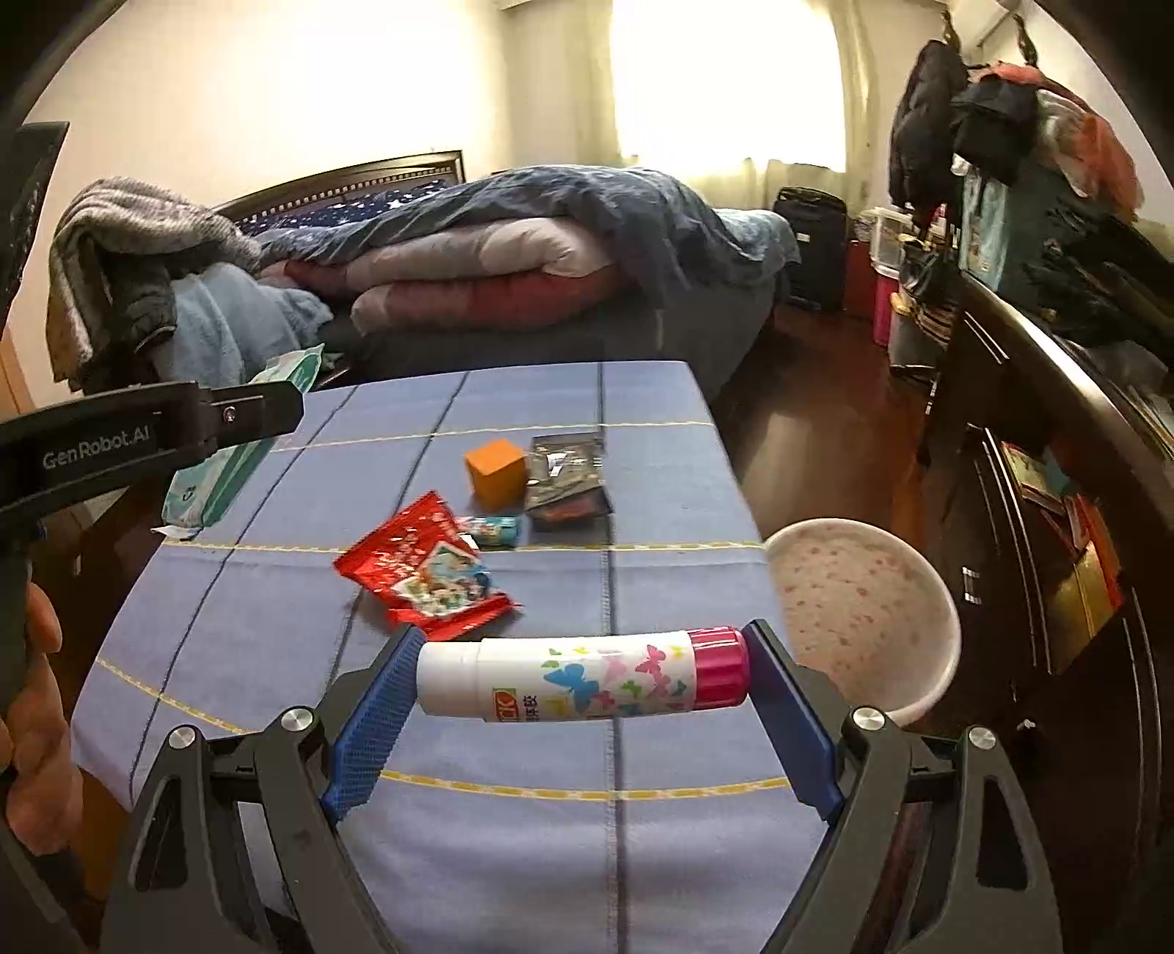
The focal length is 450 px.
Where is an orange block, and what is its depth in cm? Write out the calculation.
Location: (495, 465)
Edge pixels: (490, 442), (509, 506)
Size in pixels = √((509 − 490)² + (506 − 442)²) = 67 px
Actual size ≈ 4.9 cm
Distance from the camera = focal length × actual size / size in pixels = 450 × 4.9 / 67 = 32.9 cm
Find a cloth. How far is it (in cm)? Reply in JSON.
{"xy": [234, 627], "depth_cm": 25.2}
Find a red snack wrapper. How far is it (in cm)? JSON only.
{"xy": [413, 561], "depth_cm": 27.9}
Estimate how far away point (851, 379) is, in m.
1.596
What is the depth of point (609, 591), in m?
0.266
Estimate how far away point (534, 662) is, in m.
0.100
